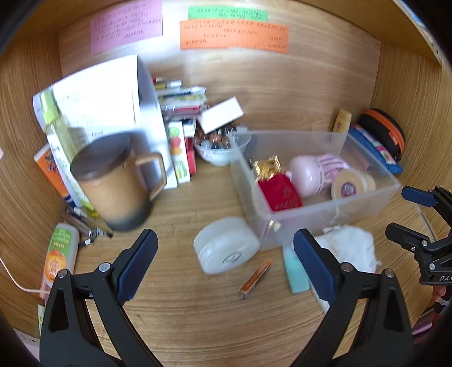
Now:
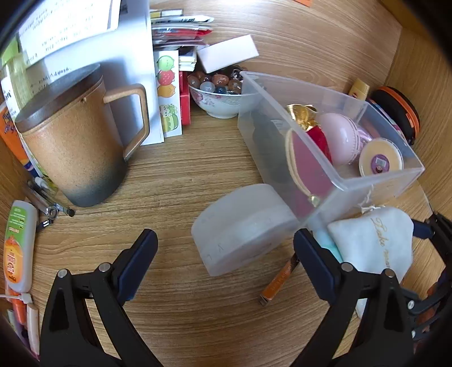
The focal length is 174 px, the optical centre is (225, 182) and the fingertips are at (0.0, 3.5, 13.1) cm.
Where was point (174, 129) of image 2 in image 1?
[184, 177]
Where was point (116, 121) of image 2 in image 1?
[143, 175]
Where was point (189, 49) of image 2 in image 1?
[190, 119]
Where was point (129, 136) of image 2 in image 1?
[152, 184]
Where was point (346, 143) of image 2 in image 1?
[310, 180]
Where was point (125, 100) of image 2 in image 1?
[148, 159]
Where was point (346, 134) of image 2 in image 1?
[310, 173]
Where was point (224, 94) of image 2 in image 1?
[218, 149]
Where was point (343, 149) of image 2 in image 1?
[307, 185]
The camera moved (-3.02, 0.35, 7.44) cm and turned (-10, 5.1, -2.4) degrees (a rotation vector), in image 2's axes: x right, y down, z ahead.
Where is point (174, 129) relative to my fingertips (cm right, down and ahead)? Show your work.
In image 1: (184, 177)
Lens distortion: too large to triangulate
Depth ~ 20.0 cm
Right of the camera ~ -6.3 cm
Down from the camera ~ -6.5 cm
Offset = (right, down, depth) - fingertips = (-6.3, -6.5, 20.0) - (0.0, 3.5, 13.1) = (-6.3, -10.0, 6.9) cm
Would closing now pinch that exact spot? no
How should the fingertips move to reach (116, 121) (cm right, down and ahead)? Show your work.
In image 1: (143, 175)
Lens distortion: too large to triangulate
Depth ~ 14.3 cm
Right of the camera ~ -11.1 cm
Down from the camera ~ -6.2 cm
Offset = (right, down, depth) - fingertips = (-11.1, -6.2, 14.3) - (0.0, 3.5, 13.1) = (-11.1, -9.7, 1.2) cm
Would closing now pinch that exact spot? no
